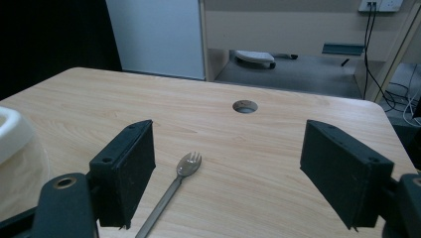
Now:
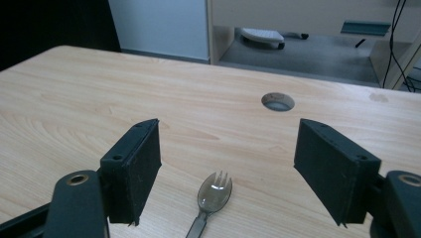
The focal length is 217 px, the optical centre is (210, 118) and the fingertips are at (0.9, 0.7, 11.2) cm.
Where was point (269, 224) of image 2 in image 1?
[225, 184]
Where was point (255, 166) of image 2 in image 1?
[221, 149]
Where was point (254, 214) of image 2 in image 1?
[215, 178]
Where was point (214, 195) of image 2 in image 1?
[188, 166]
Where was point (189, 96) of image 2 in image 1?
[177, 104]
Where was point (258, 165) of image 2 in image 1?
[223, 148]
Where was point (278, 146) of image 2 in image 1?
[239, 136]
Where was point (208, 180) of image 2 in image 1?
[185, 158]
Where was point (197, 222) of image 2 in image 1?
[174, 183]
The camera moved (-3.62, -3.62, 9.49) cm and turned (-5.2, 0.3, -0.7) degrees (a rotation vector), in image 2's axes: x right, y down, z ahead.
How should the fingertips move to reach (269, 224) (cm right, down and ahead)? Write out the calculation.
Same point in image 1: (225, 184)
Lens distortion: small
Without the rotation = (225, 184) rotated by (5.2, -0.3, 0.7) degrees = (223, 163)
Shift in y = 163 − 224 = -61 px
Pixels from centre = 163 − 118 = 45 px
Depth = (focal length × move down − pixels from centre × move ahead) ÷ shift = (217 × (-3.62) − 45 × 9.49) ÷ (-61) = (-785.54 − 427.05) ÷ (-61) = -1212.59 ÷ (-61) = 19.9 cm
Right of the camera ≈ 5.5 cm
Down from the camera ≈ 9.8 cm
From the fingertips = (right, down, depth) − fingertips = (5.5, 9.8, 19.9) − (0.9, 0.7, 11.2) = (4.6, 9.1, 8.7) cm
Between the fingers? no
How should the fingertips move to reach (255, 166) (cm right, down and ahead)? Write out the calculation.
Same point in image 1: (221, 149)
Lens distortion: small
Without the rotation = (221, 149) rotated by (5.2, -0.3, 0.7) degrees = (220, 129)
Shift in y = 129 − 166 = -37 px
Pixels from centre = 129 − 118 = 11 px
Depth = (focal length × move down − pixels from centre × move ahead) ÷ shift = (217 × (-3.62) − 11 × 9.49) ÷ (-37) = (-785.54 − 104.39) ÷ (-37) = -889.93 ÷ (-37) = 24.1 cm
Right of the camera = (x − centre x) × depth ÷ focal length = (255 − 210) × 24.1 ÷ 217 = 5.0 cm
Down from the camera = (y − centre y) × depth ÷ focal length = (166 − 118) × 24.1 ÷ 217 = 5.3 cm
From the fingertips = (right, down, depth) − fingertips = (5.0, 5.3, 24.1) − (0.9, 0.7, 11.2) = (4.1, 4.6, 12.9) cm
Between the fingers? no
